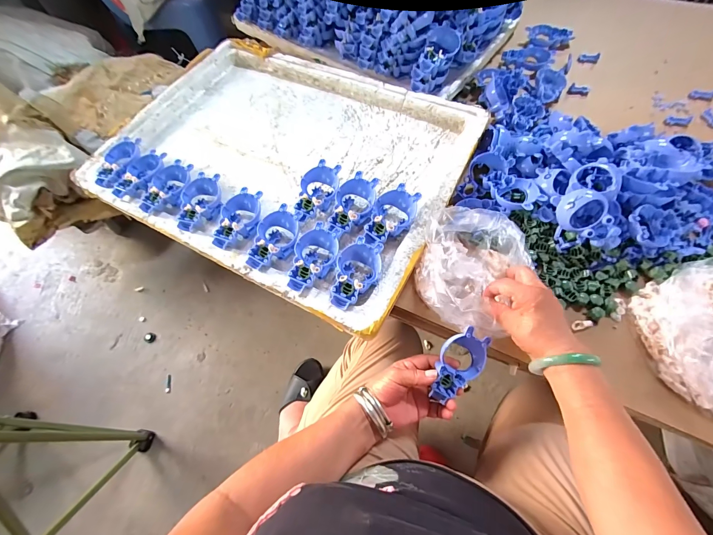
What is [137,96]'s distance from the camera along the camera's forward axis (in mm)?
910

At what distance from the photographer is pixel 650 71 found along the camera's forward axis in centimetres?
66.8

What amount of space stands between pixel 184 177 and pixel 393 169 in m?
0.348

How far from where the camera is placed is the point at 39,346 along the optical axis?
963mm

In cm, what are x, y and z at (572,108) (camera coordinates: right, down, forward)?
(43.0, -31.6, 64.9)

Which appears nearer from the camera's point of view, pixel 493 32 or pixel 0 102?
pixel 493 32

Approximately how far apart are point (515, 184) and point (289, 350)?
2.248 feet

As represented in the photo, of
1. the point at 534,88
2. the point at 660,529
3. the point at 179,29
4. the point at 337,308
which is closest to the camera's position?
the point at 660,529

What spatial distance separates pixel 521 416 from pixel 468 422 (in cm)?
34.6

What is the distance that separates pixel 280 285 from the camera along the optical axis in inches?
17.54

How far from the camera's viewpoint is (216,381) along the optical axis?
87.9 cm

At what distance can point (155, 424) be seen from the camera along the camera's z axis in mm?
841

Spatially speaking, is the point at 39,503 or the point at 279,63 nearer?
the point at 279,63

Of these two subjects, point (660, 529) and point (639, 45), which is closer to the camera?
point (660, 529)

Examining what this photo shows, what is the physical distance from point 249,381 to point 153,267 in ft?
1.632

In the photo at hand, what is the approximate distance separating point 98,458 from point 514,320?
1034 mm

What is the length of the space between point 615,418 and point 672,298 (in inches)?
9.03

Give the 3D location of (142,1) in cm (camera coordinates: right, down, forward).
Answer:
(-59.0, -73.1, 89.5)

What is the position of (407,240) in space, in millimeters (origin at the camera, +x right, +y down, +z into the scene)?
(72, -39, 467)

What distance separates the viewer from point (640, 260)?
468mm

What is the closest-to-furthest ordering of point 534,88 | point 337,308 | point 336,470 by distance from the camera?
1. point 336,470
2. point 337,308
3. point 534,88

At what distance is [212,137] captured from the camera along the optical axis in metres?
0.607

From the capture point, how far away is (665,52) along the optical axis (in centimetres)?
68.8
